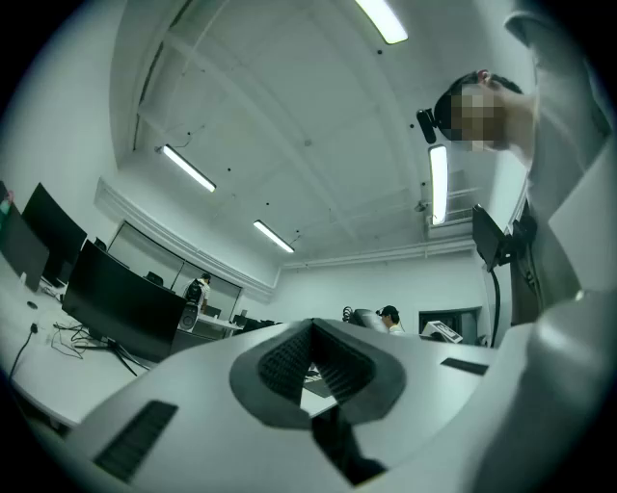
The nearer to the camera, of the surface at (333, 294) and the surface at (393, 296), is the surface at (393, 296).
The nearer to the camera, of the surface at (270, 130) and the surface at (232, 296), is the surface at (270, 130).
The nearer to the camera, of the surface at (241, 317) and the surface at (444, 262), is the surface at (444, 262).
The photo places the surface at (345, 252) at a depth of 3.66 meters.
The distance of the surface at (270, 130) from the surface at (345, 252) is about 3.04 meters.
